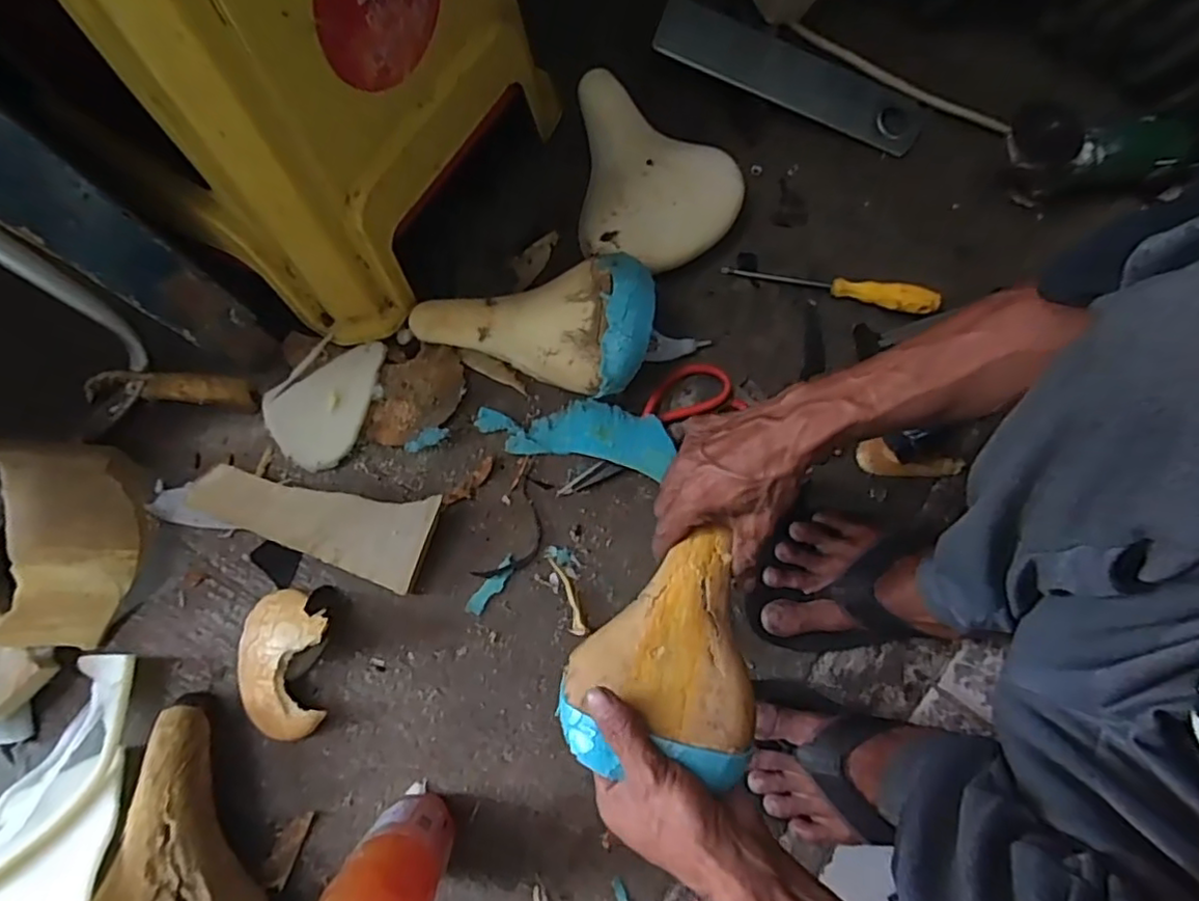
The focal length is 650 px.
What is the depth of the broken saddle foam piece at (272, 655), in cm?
57.4
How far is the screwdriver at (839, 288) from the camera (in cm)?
67.7
